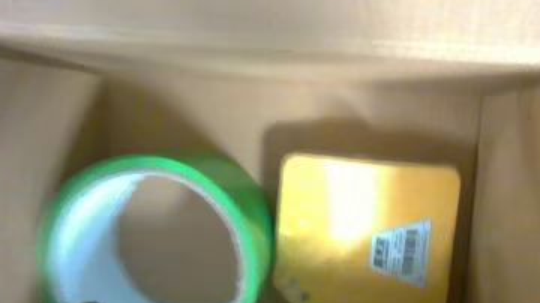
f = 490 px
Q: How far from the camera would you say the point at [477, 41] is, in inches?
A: 5.1 inches.
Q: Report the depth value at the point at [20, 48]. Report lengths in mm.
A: 182 millimeters.
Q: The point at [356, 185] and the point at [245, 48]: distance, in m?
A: 0.098 meters.
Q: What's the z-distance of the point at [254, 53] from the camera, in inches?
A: 6.0 inches.
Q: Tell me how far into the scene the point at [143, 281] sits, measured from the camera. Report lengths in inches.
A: 10.2 inches.
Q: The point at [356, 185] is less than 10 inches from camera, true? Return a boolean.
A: True
